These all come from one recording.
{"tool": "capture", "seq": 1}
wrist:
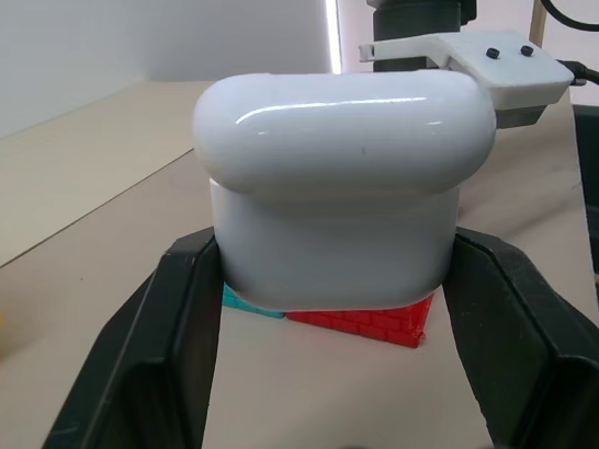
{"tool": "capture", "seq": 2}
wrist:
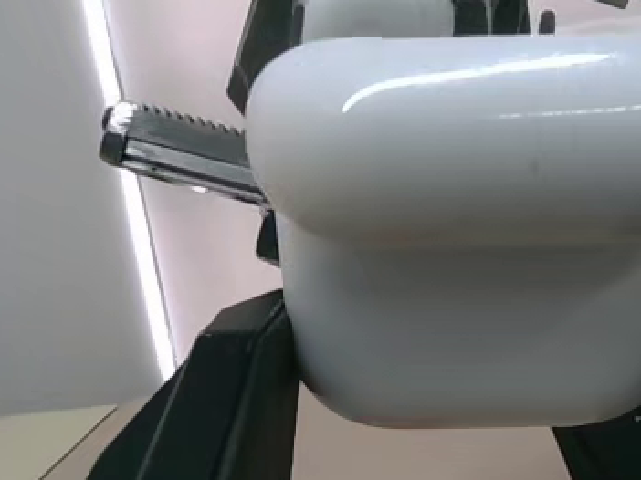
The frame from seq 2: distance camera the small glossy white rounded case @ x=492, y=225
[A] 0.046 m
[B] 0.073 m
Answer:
B
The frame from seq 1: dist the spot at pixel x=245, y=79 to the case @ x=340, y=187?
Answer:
0.025 m
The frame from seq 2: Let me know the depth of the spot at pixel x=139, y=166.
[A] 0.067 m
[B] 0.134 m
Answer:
B
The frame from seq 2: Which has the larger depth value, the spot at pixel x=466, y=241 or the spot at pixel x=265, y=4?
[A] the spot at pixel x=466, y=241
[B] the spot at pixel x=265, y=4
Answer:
B
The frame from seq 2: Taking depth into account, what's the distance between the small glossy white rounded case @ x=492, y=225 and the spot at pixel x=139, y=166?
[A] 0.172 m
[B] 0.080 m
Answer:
B
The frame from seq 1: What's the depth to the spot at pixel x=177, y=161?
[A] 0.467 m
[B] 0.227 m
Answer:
A
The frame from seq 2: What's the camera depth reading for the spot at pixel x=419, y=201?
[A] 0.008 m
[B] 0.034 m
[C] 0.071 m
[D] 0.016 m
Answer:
C
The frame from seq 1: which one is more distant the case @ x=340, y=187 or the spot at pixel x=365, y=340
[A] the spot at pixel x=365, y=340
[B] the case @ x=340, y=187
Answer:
A
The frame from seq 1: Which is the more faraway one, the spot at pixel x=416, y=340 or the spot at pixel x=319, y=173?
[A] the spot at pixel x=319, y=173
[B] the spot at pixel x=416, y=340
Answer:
B
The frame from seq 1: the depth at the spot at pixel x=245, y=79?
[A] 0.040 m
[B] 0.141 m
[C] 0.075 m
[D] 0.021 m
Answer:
C
